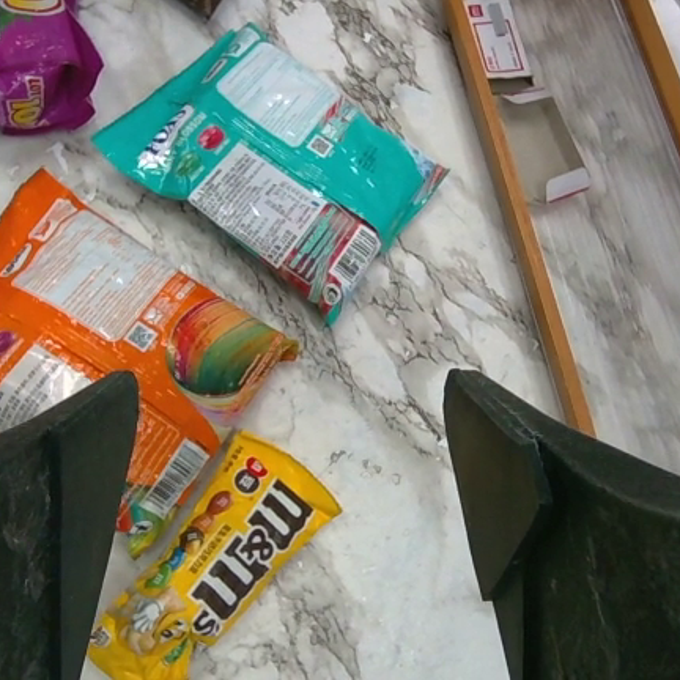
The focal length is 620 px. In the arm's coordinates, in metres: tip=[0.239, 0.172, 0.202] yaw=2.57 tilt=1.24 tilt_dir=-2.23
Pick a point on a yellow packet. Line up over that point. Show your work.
Yellow packet: at (265, 506)
Spot straight below the gripper: (213, 455)
Offset right in the picture ≈ 0.026 m
Offset up in the picture ≈ -0.024 m
Picture right, in the arm's axes = (cos(yaw), sin(yaw)) = (cos(2.57), sin(2.57)) = (-0.841, 0.541)
Picture up, in the arm's axes = (-sin(yaw), cos(yaw)) = (-0.541, -0.841)
Move = offset right × picture right + offset up × picture up = 0.026 × (-0.841, 0.541) + (-0.024) × (-0.541, -0.841) = (-0.009, 0.034) m
Target = tip + move = (0.239, 0.172) + (-0.009, 0.034) = (0.230, 0.206) m
Distance to move = √((-0.009)² + 0.034²) = 0.035 m
Lined up already (within 0.02 m)? 0.035 ≥ 0.02, so no
